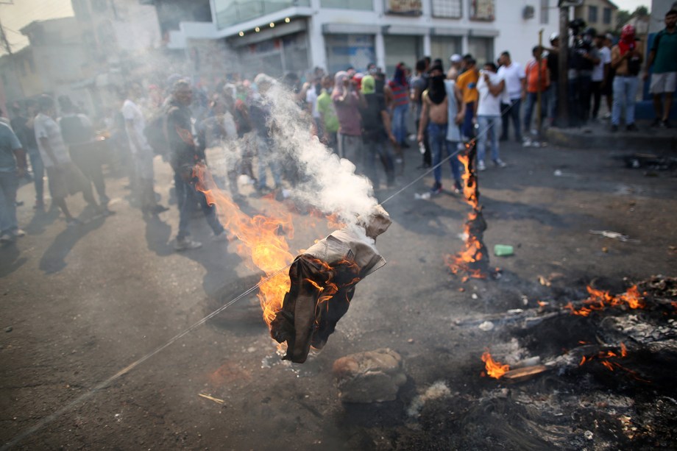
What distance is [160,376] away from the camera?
11.1ft

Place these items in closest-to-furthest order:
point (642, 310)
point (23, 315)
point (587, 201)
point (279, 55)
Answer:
point (642, 310) < point (23, 315) < point (587, 201) < point (279, 55)

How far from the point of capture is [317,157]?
12.7 feet

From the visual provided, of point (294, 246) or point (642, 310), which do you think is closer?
point (642, 310)

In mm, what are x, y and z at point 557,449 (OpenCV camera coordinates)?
(1405, 1436, 2525)

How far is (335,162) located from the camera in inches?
140

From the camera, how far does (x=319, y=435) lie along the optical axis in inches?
108

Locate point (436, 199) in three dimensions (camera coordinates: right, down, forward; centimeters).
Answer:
(180, -49, 728)

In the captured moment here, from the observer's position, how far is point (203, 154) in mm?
5961

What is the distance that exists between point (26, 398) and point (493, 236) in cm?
549

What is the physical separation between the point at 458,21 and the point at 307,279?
2492cm

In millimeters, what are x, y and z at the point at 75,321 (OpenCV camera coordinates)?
(-2847, 1035, 4258)

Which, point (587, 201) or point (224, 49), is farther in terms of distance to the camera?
point (224, 49)

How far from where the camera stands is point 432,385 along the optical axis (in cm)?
316

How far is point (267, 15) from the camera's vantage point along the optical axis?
18406 millimetres

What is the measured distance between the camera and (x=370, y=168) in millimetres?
7684

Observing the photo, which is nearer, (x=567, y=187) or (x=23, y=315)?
(x=23, y=315)

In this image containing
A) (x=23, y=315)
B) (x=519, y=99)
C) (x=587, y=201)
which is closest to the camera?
(x=23, y=315)

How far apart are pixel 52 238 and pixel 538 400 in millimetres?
7593

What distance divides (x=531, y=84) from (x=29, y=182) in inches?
591

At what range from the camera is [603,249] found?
195 inches

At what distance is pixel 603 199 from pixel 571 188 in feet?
2.42

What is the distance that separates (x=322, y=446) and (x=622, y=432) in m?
1.98
